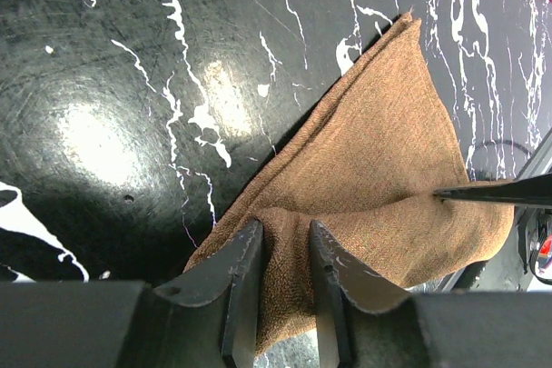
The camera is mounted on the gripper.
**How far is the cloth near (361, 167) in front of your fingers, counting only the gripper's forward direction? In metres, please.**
About 0.051 metres

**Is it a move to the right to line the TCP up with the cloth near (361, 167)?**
Yes

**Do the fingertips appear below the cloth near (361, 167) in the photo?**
Yes

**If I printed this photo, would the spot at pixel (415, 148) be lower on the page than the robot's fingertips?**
No

